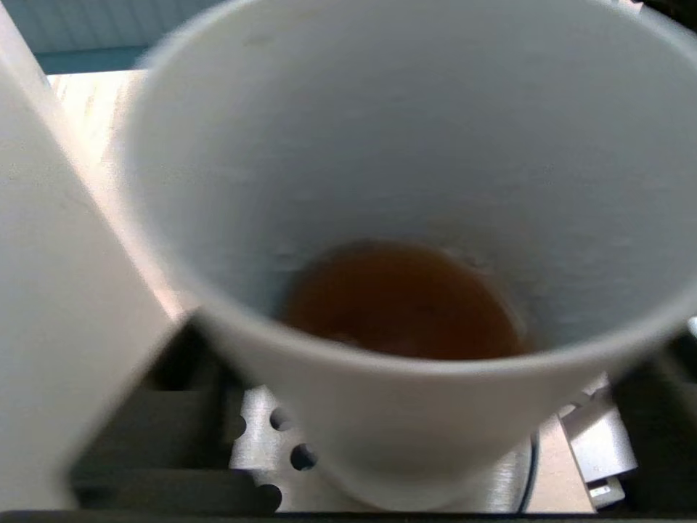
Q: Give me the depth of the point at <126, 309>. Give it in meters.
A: about 0.137 meters
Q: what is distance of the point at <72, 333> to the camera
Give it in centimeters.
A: about 11.1 centimeters
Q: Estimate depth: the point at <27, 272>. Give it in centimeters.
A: about 9.6 centimeters
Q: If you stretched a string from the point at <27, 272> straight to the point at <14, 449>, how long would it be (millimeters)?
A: about 33 millimeters
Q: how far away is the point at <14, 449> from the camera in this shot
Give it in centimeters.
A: about 9.1 centimeters
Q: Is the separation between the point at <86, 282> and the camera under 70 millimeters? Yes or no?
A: no
